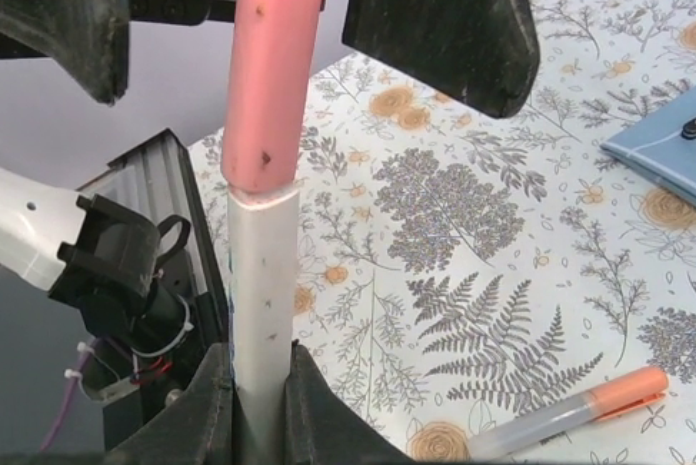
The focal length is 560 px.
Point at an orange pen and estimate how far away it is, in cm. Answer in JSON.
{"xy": [642, 387], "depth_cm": 31.6}
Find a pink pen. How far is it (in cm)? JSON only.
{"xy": [276, 22], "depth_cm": 7.8}
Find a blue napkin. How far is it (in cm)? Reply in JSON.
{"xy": [689, 168], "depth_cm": 38.5}
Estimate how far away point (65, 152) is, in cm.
71.0
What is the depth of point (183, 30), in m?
0.634
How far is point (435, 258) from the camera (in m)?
0.448
